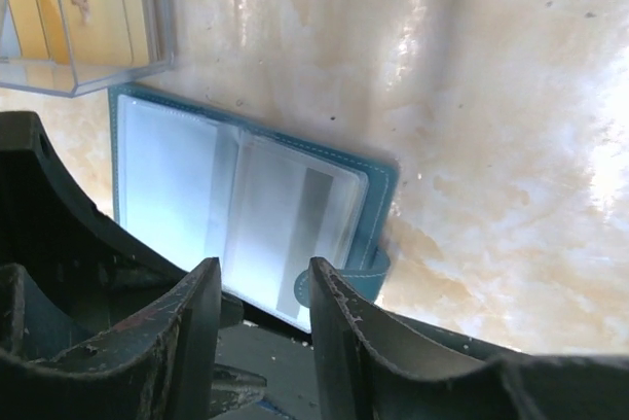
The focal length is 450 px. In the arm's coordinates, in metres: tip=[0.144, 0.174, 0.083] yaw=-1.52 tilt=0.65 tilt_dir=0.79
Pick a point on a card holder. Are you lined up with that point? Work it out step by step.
Card holder: pixel (237, 194)
Where the gripper would land if lowered straight down: (336, 192)
Gap right in the image ~ -0.055 m
Gap up in the image ~ -0.011 m
Image right, in the arm's axes = (cos(yaw), sin(yaw)) = (cos(-1.52), sin(-1.52)) = (0.051, -0.999)
Image up, in the arm's axes = (-sin(yaw), cos(yaw)) = (0.999, 0.051)
Move = gap right * image right + gap up * image up = -0.055 * (0.051, -0.999) + (-0.011) * (0.999, 0.051) = (-0.014, 0.054) m
Goal = tip + move = (0.144, 0.174) + (-0.014, 0.054) = (0.130, 0.228) m
Length of the move = sqrt((-0.014)**2 + 0.054**2) = 0.056 m
Lined up (within 0.02 m)? 0.056 >= 0.02, so no
